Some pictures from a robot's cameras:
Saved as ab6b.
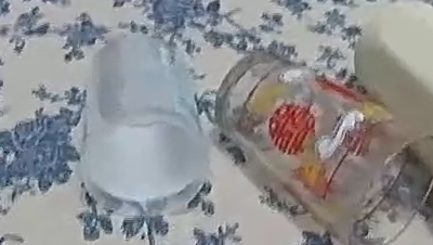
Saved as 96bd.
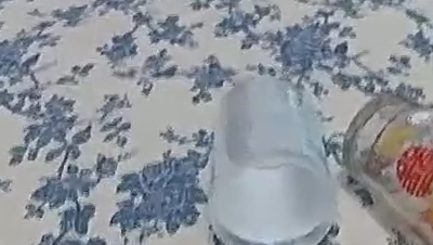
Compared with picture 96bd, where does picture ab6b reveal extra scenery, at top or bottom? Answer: Bottom
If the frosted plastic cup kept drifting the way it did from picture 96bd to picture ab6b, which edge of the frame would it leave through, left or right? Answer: Left
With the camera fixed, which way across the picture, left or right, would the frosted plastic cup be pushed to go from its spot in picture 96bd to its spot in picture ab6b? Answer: Left
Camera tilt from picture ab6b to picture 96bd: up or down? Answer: Up
